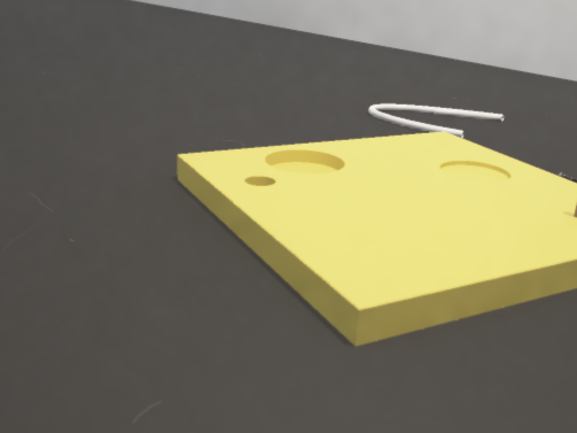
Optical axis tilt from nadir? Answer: About 68 deg.
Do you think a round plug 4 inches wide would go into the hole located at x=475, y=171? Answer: Nope.
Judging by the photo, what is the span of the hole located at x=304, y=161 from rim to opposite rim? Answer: About 2 inches.
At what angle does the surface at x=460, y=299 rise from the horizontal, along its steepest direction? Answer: About 90 deg.
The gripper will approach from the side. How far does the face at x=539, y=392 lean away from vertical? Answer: About 90 deg.
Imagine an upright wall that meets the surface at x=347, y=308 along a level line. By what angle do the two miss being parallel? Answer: About 1 deg.
